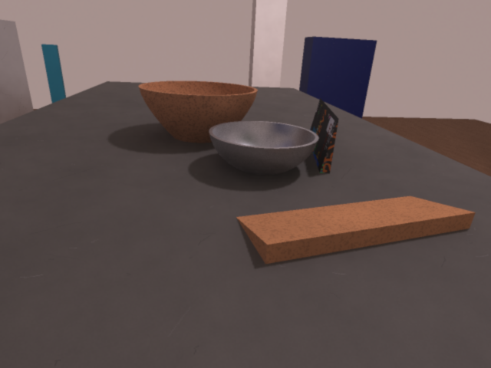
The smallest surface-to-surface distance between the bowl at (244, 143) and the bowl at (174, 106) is 1.6 cm.
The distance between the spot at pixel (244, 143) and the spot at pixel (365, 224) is 16.9 cm.
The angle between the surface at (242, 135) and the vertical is 29°.
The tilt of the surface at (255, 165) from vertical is 38°.
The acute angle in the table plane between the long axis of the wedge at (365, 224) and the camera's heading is 70°.
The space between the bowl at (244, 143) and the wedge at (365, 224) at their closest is 4.8 cm.
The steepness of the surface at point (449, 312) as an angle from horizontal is 0°.
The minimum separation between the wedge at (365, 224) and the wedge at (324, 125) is 5.8 cm.
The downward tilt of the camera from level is 23°.
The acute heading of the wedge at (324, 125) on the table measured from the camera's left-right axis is 85°.
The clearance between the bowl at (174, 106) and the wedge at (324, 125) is 7.6 cm.
